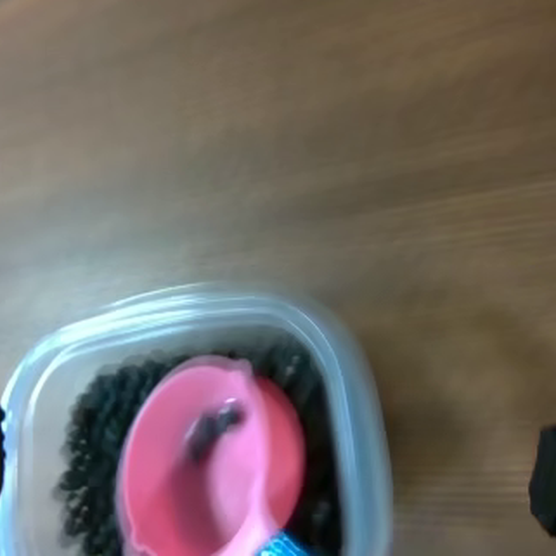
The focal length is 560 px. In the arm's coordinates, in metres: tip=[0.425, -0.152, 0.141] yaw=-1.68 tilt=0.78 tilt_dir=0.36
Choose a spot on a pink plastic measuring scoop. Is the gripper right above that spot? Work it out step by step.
Pink plastic measuring scoop: pixel (210, 471)
Going straight down, the gripper lands at: (430, 412)
Gap right in the image ≈ -0.079 m
Gap up in the image ≈ -0.023 m
Image right, in the arm's axes = (cos(yaw), sin(yaw)) = (cos(-1.68), sin(-1.68)) = (-0.109, -0.994)
Image up, in the arm's axes = (-sin(yaw), cos(yaw)) = (0.994, -0.109)
Move = gap right × image right + gap up × image up = -0.079 × (-0.109, -0.994) + (-0.023) × (0.994, -0.109) = (-0.014, 0.081) m
New position = tip + move = (0.425, -0.152) + (-0.014, 0.081) = (0.411, -0.071) m
Length of the move = √((-0.014)² + 0.081²) = 0.082 m
Lined up (within 0.02 m)? 0.082 ≥ 0.02, so no
